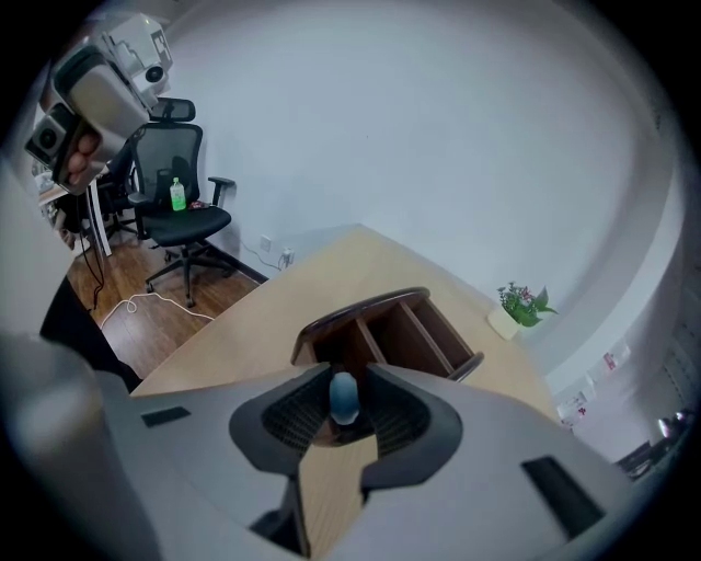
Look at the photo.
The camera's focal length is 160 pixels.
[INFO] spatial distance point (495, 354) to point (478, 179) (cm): 69.5
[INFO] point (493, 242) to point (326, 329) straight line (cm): 88.8
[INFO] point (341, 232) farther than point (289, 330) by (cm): 62.9
